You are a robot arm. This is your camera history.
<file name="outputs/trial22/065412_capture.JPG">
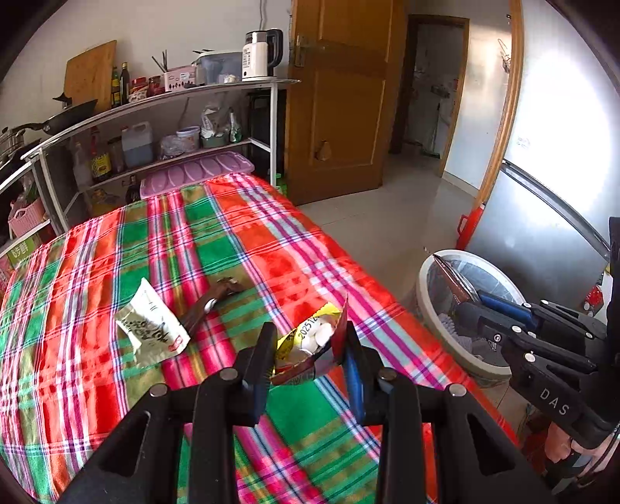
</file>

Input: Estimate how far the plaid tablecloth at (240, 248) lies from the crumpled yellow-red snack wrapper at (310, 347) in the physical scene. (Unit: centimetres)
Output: 19.3 centimetres.
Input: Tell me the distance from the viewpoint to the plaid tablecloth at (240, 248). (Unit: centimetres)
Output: 26.7 centimetres.
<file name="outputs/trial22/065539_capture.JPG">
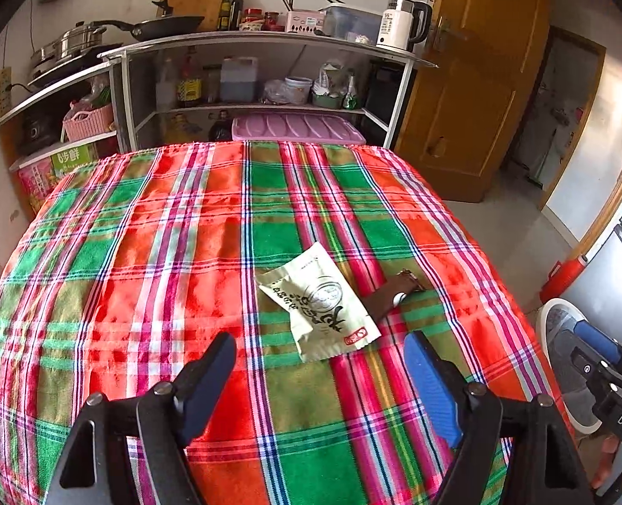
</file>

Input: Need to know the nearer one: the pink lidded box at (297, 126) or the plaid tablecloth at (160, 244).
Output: The plaid tablecloth.
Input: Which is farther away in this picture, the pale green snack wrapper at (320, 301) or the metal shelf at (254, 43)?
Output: The metal shelf.
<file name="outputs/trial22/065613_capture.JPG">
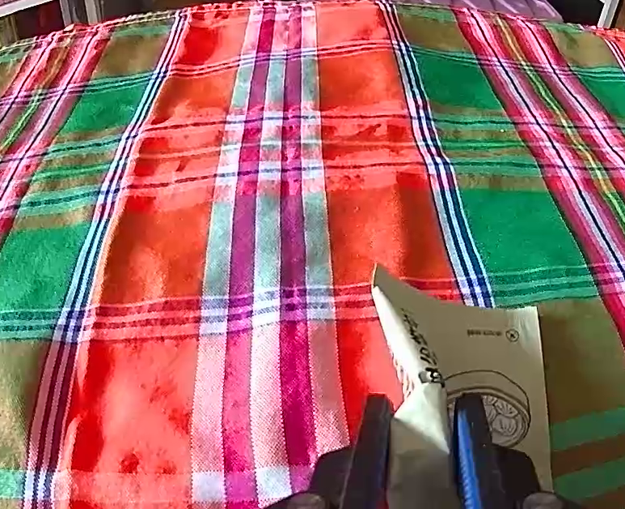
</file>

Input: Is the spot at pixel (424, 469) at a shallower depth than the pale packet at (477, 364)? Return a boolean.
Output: True
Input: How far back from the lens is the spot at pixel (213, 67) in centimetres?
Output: 25.1 centimetres.
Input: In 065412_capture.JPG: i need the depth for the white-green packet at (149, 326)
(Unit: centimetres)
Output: 17.5 centimetres.
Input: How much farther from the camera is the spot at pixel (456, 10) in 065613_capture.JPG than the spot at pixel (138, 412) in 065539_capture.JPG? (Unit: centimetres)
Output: 24.4 centimetres.
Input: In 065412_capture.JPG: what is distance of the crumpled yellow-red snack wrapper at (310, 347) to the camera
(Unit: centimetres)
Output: 9.9 centimetres.
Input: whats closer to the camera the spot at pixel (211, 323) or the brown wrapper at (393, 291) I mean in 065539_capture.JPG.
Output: The spot at pixel (211, 323).
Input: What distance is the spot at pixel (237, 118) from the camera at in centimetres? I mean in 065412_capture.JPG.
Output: 109.5 centimetres.
